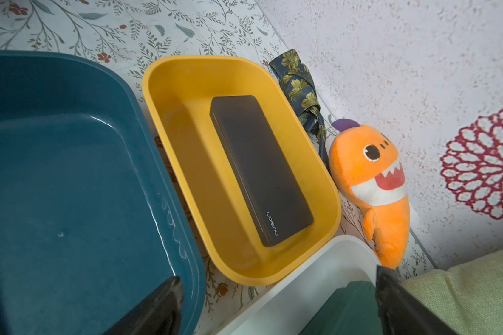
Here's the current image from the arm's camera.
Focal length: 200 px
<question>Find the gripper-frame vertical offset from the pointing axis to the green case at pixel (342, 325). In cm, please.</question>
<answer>down by 12.8</answer>
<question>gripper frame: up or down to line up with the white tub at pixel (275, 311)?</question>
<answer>down</answer>
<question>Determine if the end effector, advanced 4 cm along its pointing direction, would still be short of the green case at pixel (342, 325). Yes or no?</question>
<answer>Yes</answer>
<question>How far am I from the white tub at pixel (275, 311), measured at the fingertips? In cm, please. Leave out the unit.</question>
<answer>15.7</answer>
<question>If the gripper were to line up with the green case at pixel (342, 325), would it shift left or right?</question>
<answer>right</answer>
